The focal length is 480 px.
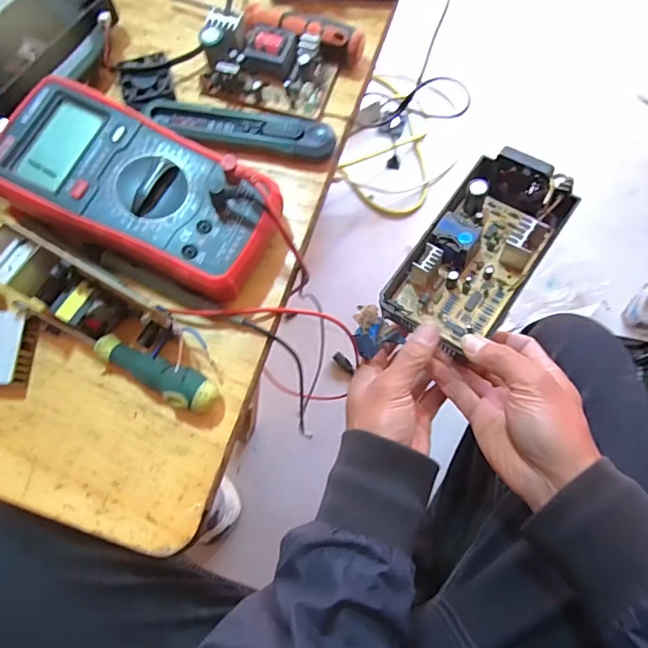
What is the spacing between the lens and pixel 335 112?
0.366m

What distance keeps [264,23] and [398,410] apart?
1.039 ft

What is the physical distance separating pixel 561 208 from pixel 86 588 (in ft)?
1.575

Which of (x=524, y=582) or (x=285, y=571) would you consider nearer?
(x=285, y=571)

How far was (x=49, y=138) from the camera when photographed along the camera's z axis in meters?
0.316

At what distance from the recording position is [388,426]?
35.8 cm

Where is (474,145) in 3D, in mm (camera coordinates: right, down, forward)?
(308, -366, 972)

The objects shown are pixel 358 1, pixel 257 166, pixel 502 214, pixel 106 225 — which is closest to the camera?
pixel 106 225

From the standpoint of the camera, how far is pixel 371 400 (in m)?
0.372

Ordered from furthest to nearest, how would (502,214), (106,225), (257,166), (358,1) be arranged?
(502,214), (358,1), (257,166), (106,225)

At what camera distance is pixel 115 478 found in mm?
298

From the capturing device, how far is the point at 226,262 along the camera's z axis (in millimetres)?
302

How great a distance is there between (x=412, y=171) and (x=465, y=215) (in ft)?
1.807

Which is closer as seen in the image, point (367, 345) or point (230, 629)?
point (230, 629)

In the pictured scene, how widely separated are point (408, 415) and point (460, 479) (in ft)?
0.851

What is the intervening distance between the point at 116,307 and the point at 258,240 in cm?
9.7

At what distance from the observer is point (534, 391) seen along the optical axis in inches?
13.19

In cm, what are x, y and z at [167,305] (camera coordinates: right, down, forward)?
(-10.8, -1.3, 32.9)

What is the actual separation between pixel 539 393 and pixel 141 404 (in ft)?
0.890

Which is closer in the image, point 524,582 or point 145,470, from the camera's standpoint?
point 145,470

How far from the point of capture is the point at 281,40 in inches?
13.87

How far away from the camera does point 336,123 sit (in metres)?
0.363

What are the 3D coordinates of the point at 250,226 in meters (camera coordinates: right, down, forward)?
(-0.048, -0.064, 0.309)
